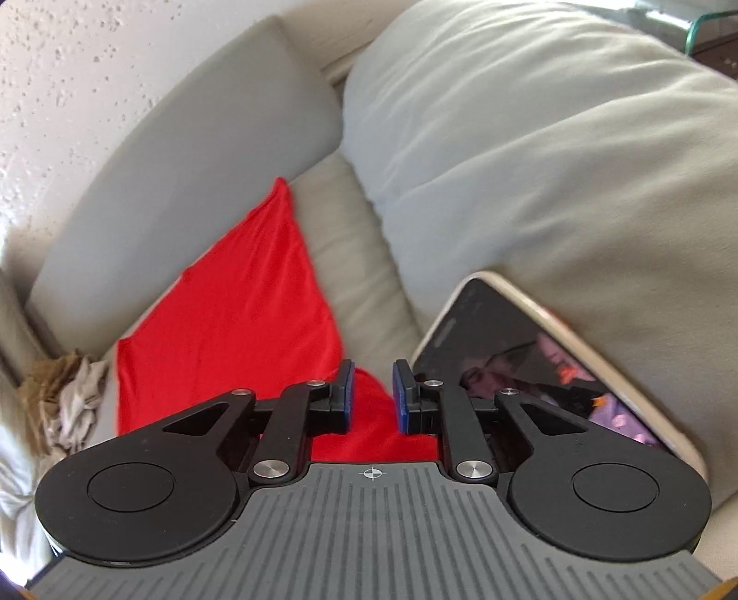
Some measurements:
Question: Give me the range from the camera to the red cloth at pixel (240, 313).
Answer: 13.1 in

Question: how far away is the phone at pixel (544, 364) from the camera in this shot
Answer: 5.3 in

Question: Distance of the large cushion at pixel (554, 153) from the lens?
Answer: 6.0 in

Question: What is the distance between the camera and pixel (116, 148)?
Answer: 17.4 in

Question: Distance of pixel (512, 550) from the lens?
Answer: 1.5 in

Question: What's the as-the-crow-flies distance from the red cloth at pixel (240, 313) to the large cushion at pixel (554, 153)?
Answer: 12.1 in

